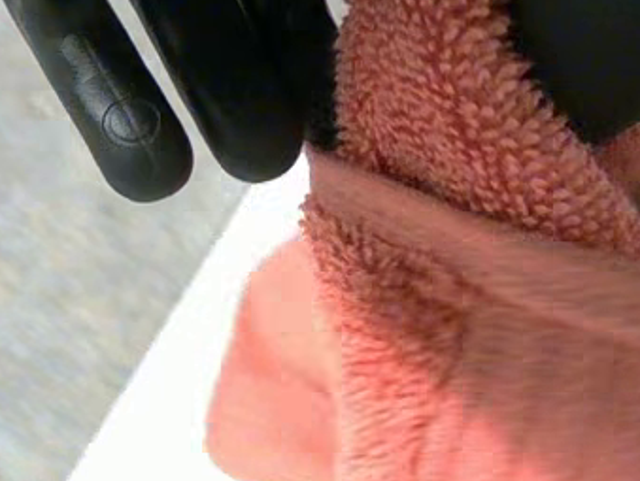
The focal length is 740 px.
camera to pixel (140, 283) distance pls
1: 26.5 inches
2: 56.0 inches
Answer:
1
Report the depth value at pixel (89, 383).
1: 26.4 inches
2: 14.3 inches
Answer:
1
Pixel (29, 425) from pixel (99, 308), distance?
1: 2.1 inches
2: 3.1 inches
3: 4.5 inches
Answer:
3
What's the distance to pixel (117, 436) from the camera position?
1: 23.9 inches
2: 12.3 inches
Answer:
1
If you stretched a string from pixel (117, 436) straight to pixel (36, 172), how long would it be?
1: 14.6 inches
2: 9.1 inches
3: 23.4 inches
4: 5.6 inches
Answer:
2
Which is closer: pixel (159, 423), pixel (99, 308)?
1: pixel (159, 423)
2: pixel (99, 308)
Answer:
1
Along the viewing direction, how far away is pixel (36, 172)?
1: 25.0 inches
2: 47.3 inches
Answer:
1
